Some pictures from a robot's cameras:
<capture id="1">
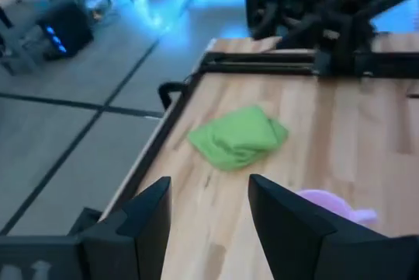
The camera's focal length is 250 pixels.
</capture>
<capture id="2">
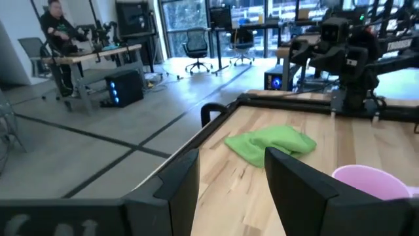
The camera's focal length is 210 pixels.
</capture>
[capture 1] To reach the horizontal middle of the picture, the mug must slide left.
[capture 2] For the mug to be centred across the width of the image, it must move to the left.
